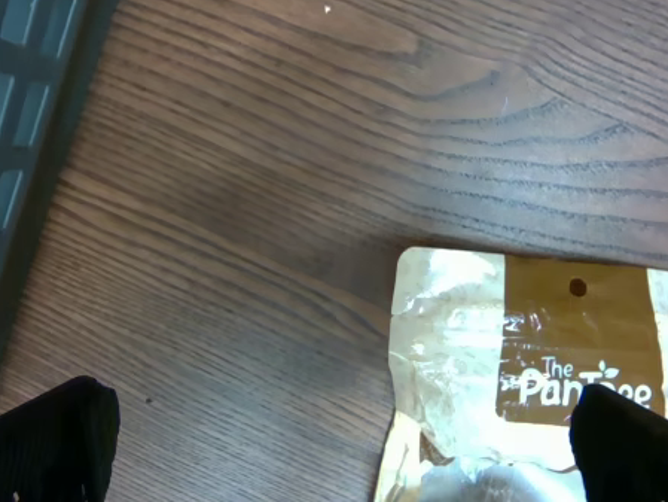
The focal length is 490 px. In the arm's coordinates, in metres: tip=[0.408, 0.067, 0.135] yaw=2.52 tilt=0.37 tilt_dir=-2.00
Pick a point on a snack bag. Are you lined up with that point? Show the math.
Snack bag: pixel (519, 329)
Going straight down, the gripper lands at: (358, 277)
Gap right in the image ≈ 0.066 m
Gap up in the image ≈ -0.012 m
Image right, in the arm's axes = (cos(yaw), sin(yaw)) = (cos(2.52), sin(2.52)) = (-0.813, 0.582)
Image up, in the arm's axes = (-sin(yaw), cos(yaw)) = (-0.582, -0.813)
Move = gap right * image right + gap up * image up = 0.066 * (-0.813, 0.582) + (-0.012) * (-0.582, -0.813) = (-0.047, 0.048) m
Goal = tip + move = (0.408, 0.067) + (-0.047, 0.048) = (0.361, 0.115) m
Distance to move = sqrt((-0.047)^2 + 0.048^2) = 0.067 m
Lined up (within 0.02 m)? 0.067 >= 0.02, so no
